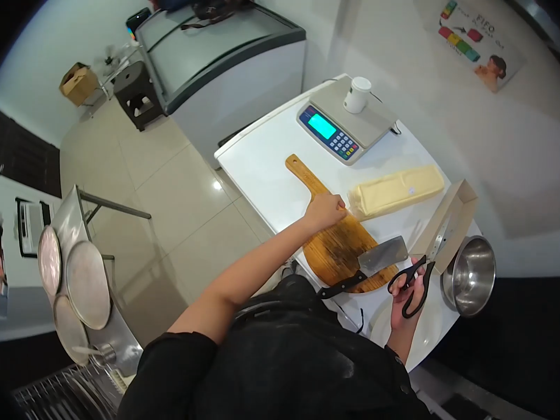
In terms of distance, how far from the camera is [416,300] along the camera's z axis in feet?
0.914

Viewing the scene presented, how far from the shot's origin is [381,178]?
48.1cm

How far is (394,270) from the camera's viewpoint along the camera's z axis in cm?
48.7

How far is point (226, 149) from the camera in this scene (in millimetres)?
591

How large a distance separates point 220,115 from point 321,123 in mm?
477

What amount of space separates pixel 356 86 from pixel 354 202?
290 mm

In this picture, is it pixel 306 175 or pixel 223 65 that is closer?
pixel 306 175

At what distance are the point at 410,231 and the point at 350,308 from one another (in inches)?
10.82

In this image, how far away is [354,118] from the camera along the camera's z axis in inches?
21.16

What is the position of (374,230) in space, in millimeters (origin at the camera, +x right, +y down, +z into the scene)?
(258, 53, 544)

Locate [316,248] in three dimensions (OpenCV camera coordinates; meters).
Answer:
(0.086, 0.093, 0.503)

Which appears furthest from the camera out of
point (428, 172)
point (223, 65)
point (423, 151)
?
point (223, 65)

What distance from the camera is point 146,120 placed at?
1505 millimetres

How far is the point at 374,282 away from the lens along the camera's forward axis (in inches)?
19.00

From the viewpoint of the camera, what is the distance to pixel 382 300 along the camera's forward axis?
0.475 m

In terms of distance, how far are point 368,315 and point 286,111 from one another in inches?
24.55

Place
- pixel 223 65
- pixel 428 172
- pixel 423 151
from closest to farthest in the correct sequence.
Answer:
1. pixel 428 172
2. pixel 423 151
3. pixel 223 65

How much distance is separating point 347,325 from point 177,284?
3.919ft

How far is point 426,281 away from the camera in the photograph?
283 millimetres

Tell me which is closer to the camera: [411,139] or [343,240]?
[343,240]

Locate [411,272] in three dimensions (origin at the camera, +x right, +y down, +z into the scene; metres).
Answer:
(0.236, 0.110, 0.323)

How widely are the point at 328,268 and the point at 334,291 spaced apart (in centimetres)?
5.9
